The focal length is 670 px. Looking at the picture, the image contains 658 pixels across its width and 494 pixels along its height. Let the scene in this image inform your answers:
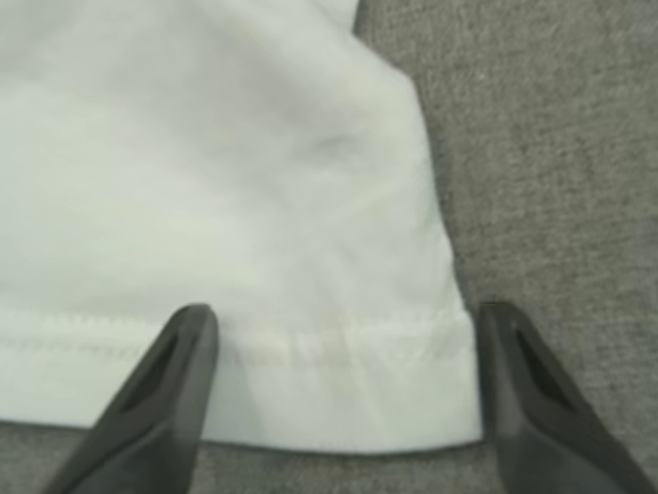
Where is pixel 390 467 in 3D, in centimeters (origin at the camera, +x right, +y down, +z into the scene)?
(0.9, 3.2, 9.5)

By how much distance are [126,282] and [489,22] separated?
72 mm

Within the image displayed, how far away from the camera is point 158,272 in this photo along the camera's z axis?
110 millimetres

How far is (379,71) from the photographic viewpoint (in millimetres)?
103

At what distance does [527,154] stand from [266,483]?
6.2 centimetres

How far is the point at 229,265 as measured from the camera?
0.108 m

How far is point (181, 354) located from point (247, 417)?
0.017m

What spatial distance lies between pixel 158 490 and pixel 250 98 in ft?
0.202

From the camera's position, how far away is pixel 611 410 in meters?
0.087

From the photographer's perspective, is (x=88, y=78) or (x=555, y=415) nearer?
(x=555, y=415)

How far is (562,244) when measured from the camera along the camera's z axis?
93 millimetres

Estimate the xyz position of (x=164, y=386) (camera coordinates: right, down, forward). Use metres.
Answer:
(-0.021, 0.018, 0.087)

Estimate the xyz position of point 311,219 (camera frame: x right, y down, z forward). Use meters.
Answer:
(-0.002, -0.004, 0.105)

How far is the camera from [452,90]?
10.4 centimetres

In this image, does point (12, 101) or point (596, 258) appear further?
point (12, 101)

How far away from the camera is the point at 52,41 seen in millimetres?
124

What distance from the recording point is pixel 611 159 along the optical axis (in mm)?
94

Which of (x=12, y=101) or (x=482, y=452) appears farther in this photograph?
(x=12, y=101)

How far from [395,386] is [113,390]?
47 millimetres

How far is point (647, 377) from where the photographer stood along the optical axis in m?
0.087

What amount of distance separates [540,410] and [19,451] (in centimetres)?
8.8
